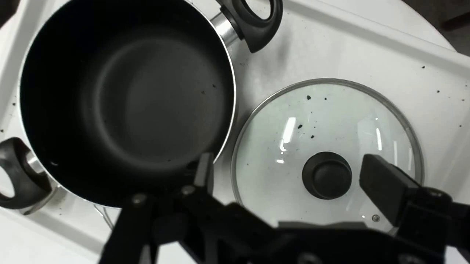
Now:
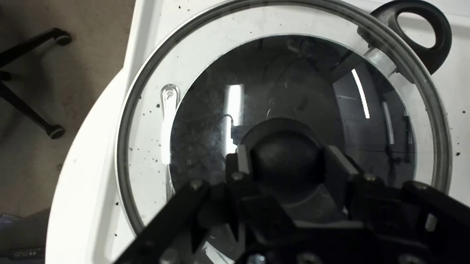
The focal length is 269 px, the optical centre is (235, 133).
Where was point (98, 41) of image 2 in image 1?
out of view
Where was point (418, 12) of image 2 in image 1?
out of view
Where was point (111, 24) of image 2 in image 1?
out of view
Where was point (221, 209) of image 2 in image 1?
on the gripper
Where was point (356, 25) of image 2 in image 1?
out of view
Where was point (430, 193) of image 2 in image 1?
on the gripper
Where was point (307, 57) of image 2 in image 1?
out of view
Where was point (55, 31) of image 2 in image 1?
out of view
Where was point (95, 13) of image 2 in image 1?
out of view
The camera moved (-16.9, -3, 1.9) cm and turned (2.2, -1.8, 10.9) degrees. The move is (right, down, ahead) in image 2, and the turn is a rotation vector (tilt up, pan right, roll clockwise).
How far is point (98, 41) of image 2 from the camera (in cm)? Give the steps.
In image 1: out of view, so can't triangulate
Estimated depth ≈ 124.1 cm
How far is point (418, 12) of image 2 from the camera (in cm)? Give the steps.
In image 1: out of view, so can't triangulate
Estimated depth ≈ 25.5 cm
